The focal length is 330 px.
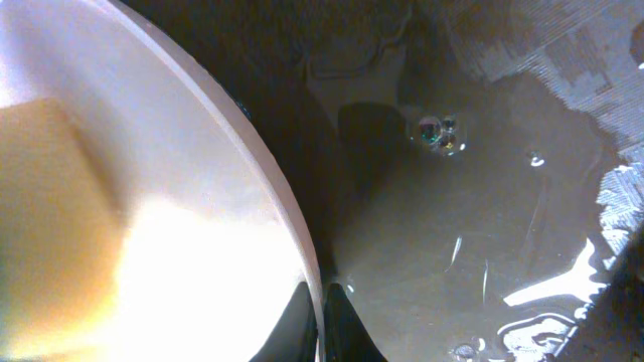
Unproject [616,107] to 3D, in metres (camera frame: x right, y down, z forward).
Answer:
(0.059, -0.014, 0.064)

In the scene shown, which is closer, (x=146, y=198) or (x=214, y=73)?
(x=214, y=73)

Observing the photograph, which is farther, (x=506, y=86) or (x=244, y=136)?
(x=244, y=136)

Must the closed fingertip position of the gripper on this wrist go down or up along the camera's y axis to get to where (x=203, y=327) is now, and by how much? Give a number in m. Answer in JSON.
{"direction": "down", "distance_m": 0.023}

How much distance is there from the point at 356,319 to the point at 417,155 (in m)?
0.040

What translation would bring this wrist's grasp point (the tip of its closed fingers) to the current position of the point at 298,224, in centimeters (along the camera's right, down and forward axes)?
(-0.6, -2.2, -0.3)

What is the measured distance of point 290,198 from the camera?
0.091 metres

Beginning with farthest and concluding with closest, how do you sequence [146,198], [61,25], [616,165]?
[146,198] → [61,25] → [616,165]

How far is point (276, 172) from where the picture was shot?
0.090 m

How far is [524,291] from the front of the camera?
0.086 m

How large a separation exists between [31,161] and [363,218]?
0.382 feet

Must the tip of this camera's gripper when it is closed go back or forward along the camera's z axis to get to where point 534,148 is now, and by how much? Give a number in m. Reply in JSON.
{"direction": "back", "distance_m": 0.024}

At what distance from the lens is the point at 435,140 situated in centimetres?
7.7

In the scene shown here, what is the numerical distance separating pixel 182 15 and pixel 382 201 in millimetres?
70

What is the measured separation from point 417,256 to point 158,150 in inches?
3.27

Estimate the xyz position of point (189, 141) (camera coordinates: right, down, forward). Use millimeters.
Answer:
(-38, -11, 95)

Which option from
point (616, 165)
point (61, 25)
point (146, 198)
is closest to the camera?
point (616, 165)

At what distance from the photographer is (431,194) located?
8.2cm

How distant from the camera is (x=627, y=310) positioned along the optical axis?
8.0 cm

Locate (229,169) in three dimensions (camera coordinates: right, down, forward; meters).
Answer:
(-0.026, -0.003, 0.095)

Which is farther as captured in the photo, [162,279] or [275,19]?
[162,279]

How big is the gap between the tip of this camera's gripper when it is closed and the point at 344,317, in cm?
2.6

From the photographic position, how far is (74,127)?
107 mm

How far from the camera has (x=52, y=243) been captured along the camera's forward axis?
115mm

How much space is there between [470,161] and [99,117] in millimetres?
108

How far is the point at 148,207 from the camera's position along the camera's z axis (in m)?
0.111
